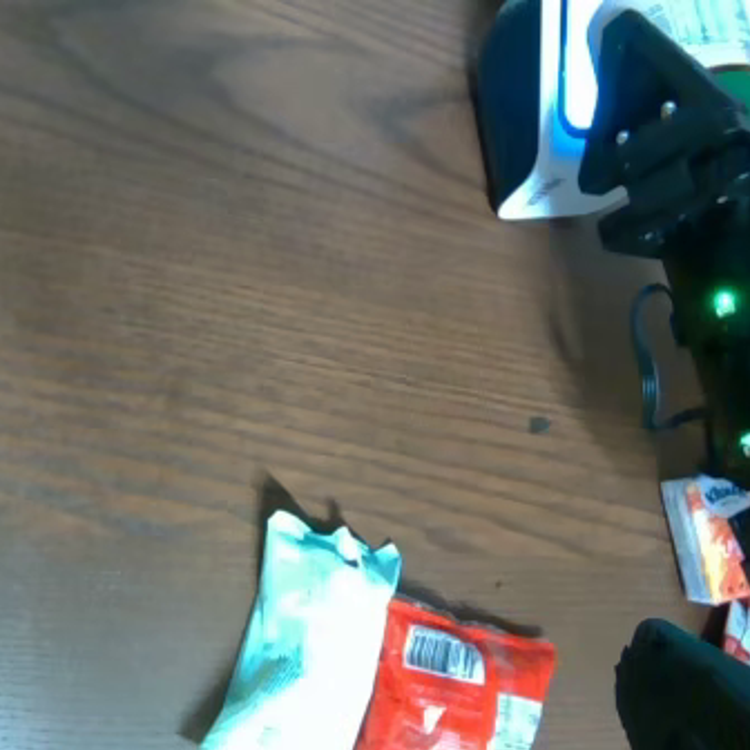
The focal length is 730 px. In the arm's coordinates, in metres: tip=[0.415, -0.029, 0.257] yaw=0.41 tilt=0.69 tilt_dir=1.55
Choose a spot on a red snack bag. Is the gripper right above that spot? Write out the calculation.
Red snack bag: pixel (465, 672)
Where the gripper would land: (80, 556)
Gap right in the image ≈ 0.188 m
Gap up in the image ≈ -0.057 m
Image right, in the arm's axes = (cos(yaw), sin(yaw)) = (cos(0.41), sin(0.41)) = (0.917, 0.399)
Image up, in the arm's axes = (-sin(yaw), cos(yaw)) = (-0.399, 0.917)
Move = gap right · image right + gap up · image up = 0.188 · (0.917, 0.399) + (-0.057) · (-0.399, 0.917) = (0.195, 0.023) m
Goal = tip + move = (0.415, -0.029) + (0.195, 0.023) = (0.610, -0.006) m
Length of the move = √(0.195² + 0.023²) = 0.196 m
Lined up (within 0.02 m)? 0.196 ≥ 0.02, so no
